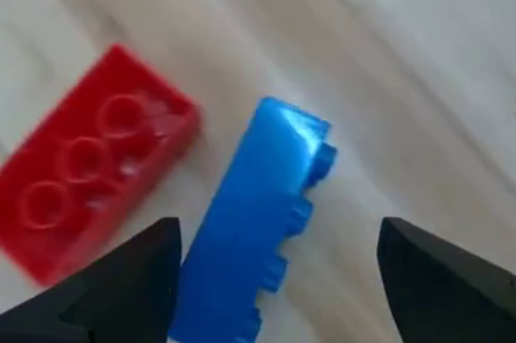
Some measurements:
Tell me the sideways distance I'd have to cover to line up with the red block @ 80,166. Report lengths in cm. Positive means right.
-5.4
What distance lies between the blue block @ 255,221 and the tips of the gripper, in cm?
0.8
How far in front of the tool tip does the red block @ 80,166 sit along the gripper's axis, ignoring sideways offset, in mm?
17
